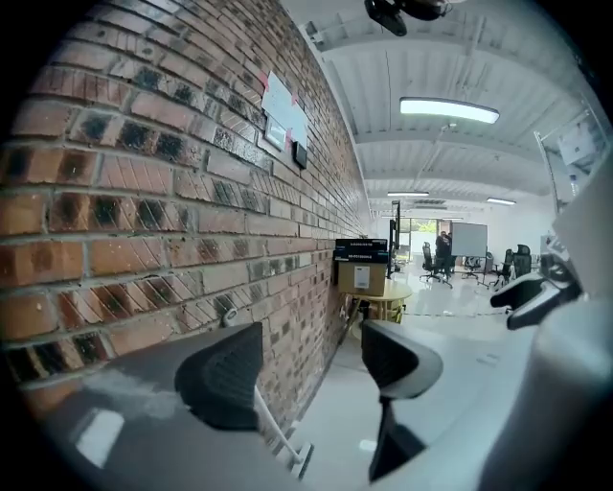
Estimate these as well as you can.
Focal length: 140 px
Point <334, 206> is how far from the camera in m? Answer in a sentence. Answer: It's roughly 0.986 meters from the lens.
the depth at point <352, 170> in m? Tell me briefly. Answer: Maybe 1.690 meters.
closer one? point <213, 290> / point <402, 198>
Answer in a sentence. Answer: Point <213, 290> is nearer the lens.
How long would a straight line from point <342, 269> to point <213, 290> be in m? Tell me briefly. Answer: Close to 0.834 meters.
